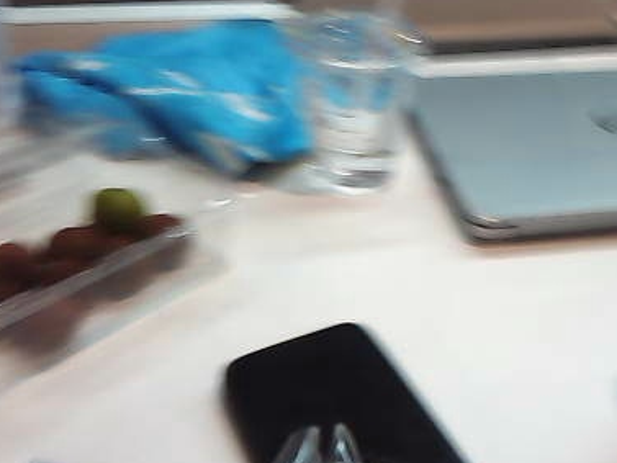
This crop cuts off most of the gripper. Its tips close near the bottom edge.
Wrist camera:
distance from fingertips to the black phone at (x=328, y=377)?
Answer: roughly 268 mm
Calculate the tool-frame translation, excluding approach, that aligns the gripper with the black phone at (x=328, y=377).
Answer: 25 mm to the left, then 182 mm down
